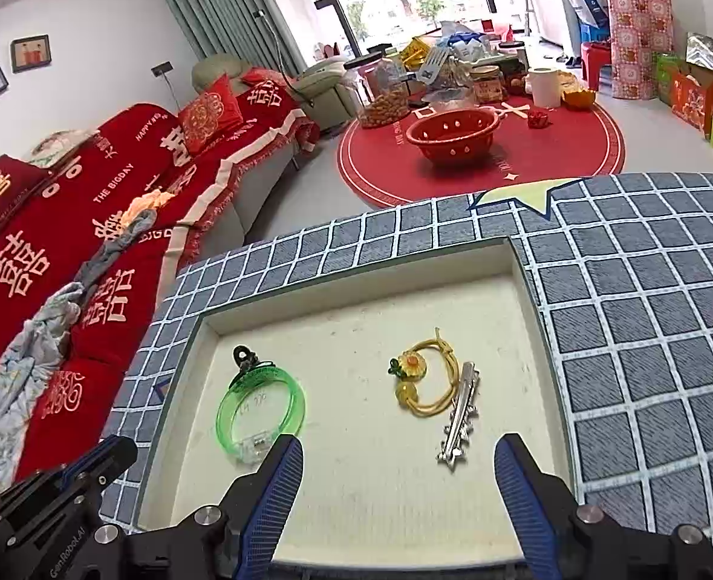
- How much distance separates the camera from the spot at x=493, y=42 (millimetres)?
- Depth: 1064 millimetres.
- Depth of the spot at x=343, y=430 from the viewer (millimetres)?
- I'd say 231 millimetres.
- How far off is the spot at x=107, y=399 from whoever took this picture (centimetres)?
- Maybe 73.4 centimetres.
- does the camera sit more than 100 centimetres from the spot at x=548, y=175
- no
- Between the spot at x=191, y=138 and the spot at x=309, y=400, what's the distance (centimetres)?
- My estimate is 213.9 centimetres.
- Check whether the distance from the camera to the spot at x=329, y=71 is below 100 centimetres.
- no
